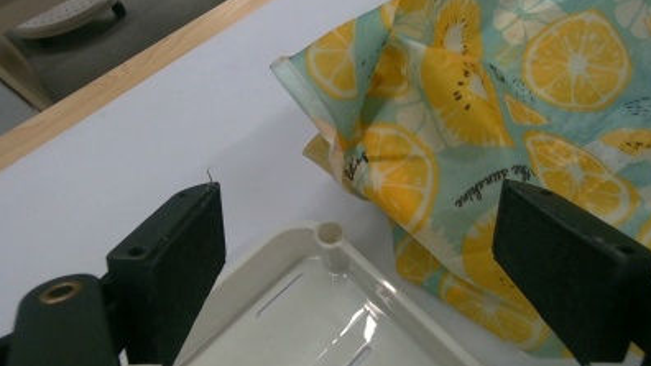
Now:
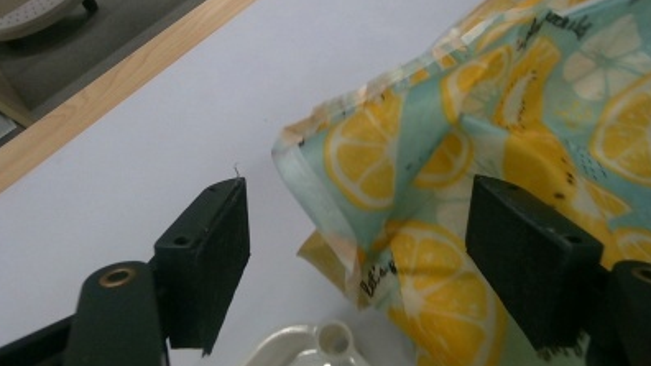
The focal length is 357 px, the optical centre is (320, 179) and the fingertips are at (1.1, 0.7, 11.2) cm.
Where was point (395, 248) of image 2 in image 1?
[366, 142]
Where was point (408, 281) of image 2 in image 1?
[375, 166]
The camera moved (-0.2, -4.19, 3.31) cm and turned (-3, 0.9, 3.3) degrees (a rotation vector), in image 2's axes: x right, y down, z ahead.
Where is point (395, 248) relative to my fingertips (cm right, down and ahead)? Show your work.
In image 1: (366, 142)
Lens distortion: small
Corrected for the turn = (366, 142) rotated by (3, -0.9, -3.3) degrees = (358, 121)
Shift in y = 121 - 248 = -127 px
Pixels from centre = 121 - 179 = -58 px
Depth = (focal length * move down - pixels from centre * move ahead) / shift = (357 * (-4.19) - (-58) * 3.31) / (-127) = (-1495.83 - (-191.98)) / (-127) = -1303.85 / (-127) = 10.3 cm
Right of the camera = (x - centre x) * depth / focal length = (395 - 320) * 10.3 / 357 = 2.2 cm
Down from the camera = (y - centre y) * depth / focal length = (248 - 179) * 10.3 / 357 = 2.0 cm
From the fingertips = (right, down, depth) - fingertips = (2.2, 2.0, 10.3) - (1.1, 0.7, 11.2) = (1.1, 1.3, -0.9) cm
Is that point where the fingertips would close? yes
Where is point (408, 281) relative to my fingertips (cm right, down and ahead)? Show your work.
In image 1: (375, 166)
Lens distortion: small
Corrected for the turn = (375, 166) rotated by (3, -0.9, -3.3) degrees = (368, 144)
Shift in y = 144 - 281 = -137 px
Pixels from centre = 144 - 179 = -35 px
Depth = (focal length * move down - pixels from centre * move ahead) / shift = (357 * (-4.19) - (-35) * 3.31) / (-137) = (-1495.83 - (-115.85)) / (-137) = -1379.98 / (-137) = 10.1 cm
Right of the camera = (x - centre x) * depth / focal length = (408 - 320) * 10.1 / 357 = 2.5 cm
Down from the camera = (y - centre y) * depth / focal length = (281 - 179) * 10.1 / 357 = 2.9 cm
From the fingertips = (right, down, depth) - fingertips = (2.5, 2.9, 10.1) - (1.1, 0.7, 11.2) = (1.4, 2.2, -1.1) cm
Is that point where the fingertips would close? maybe
